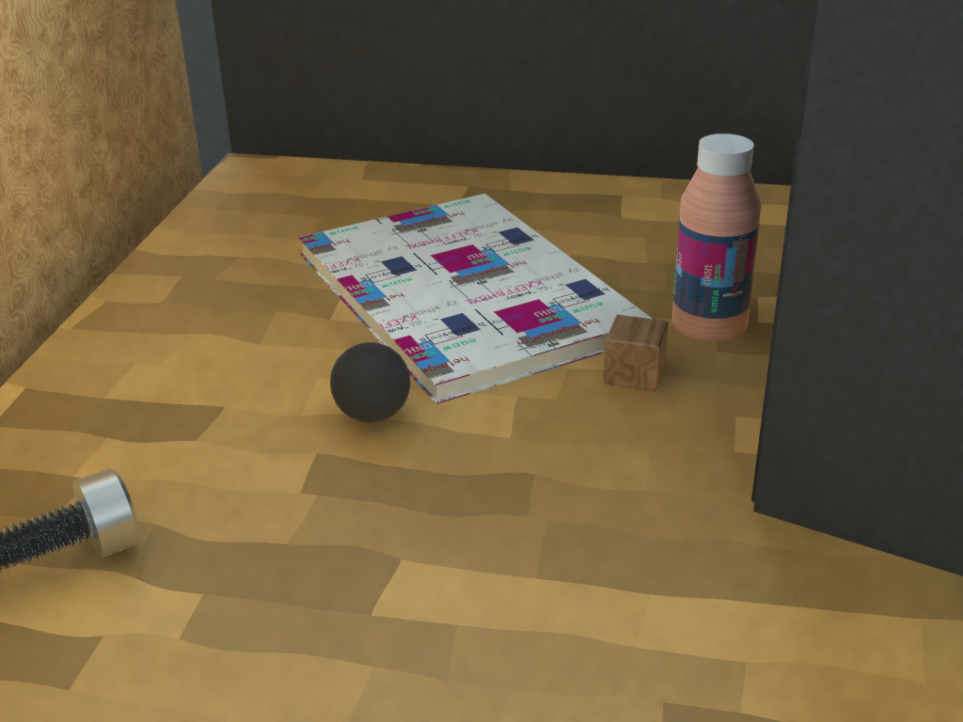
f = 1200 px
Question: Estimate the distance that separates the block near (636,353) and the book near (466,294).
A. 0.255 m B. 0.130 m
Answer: B.

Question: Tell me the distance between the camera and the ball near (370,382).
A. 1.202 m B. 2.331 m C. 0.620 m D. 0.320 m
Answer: C.

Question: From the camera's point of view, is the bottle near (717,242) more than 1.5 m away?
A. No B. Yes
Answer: A.

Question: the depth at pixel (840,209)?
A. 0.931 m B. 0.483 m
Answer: B.

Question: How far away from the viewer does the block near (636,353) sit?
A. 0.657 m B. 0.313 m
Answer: A.

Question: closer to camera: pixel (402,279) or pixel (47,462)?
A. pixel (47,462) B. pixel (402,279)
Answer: A.

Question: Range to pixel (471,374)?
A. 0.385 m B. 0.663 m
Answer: B.

